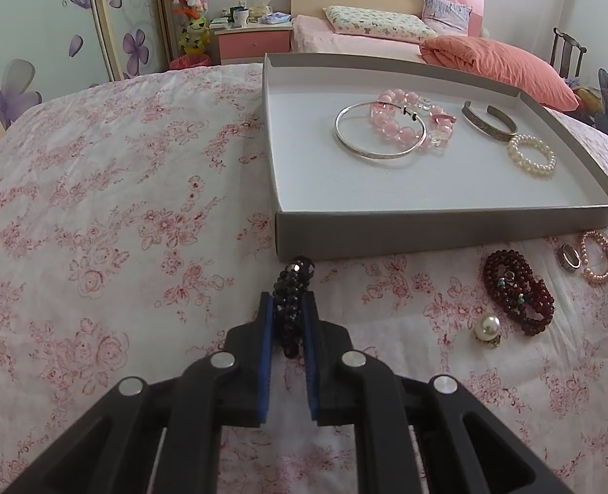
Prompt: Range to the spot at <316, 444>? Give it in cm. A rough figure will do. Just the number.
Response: 10

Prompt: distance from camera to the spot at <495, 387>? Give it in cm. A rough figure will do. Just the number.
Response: 11

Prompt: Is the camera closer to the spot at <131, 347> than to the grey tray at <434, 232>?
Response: yes

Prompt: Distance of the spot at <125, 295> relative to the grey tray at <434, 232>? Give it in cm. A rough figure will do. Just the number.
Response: 15

